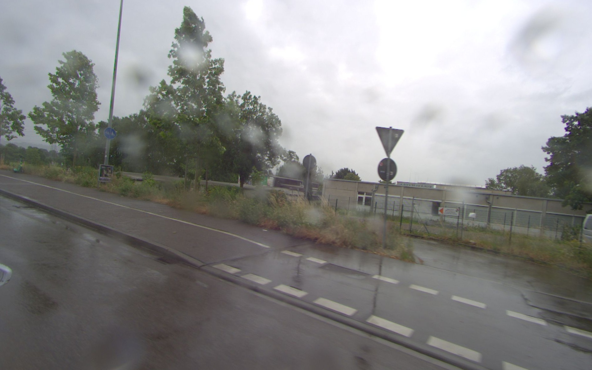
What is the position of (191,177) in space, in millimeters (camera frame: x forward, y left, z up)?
(33275, 11578, 1700)

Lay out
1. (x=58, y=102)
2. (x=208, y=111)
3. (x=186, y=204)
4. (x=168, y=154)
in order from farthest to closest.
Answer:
(x=168, y=154) > (x=58, y=102) > (x=208, y=111) > (x=186, y=204)

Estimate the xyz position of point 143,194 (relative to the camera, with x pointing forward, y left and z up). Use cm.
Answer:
(1365, 690, -5)

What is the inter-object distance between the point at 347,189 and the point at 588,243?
32.5 metres

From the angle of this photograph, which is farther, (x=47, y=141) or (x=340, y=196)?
(x=340, y=196)

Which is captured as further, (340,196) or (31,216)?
(340,196)

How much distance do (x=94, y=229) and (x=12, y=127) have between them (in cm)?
2954

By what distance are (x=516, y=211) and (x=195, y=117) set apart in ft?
114

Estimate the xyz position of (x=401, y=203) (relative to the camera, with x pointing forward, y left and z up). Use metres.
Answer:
(38.59, -13.27, -1.18)

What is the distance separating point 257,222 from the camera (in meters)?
9.66

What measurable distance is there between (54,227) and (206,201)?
5722mm

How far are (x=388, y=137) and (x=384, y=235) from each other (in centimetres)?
249

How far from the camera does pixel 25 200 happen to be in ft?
33.7

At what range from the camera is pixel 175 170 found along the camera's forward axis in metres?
72.4

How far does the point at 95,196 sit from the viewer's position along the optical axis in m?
12.7

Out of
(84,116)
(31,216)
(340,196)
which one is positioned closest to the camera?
(31,216)

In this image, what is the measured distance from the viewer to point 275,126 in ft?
153

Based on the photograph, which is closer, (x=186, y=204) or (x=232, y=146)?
(x=186, y=204)

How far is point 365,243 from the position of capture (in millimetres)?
8327

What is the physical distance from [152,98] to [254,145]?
30031 mm

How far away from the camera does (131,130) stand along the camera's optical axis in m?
54.1

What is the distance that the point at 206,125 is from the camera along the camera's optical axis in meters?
13.3

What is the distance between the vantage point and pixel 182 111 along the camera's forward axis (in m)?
13.1
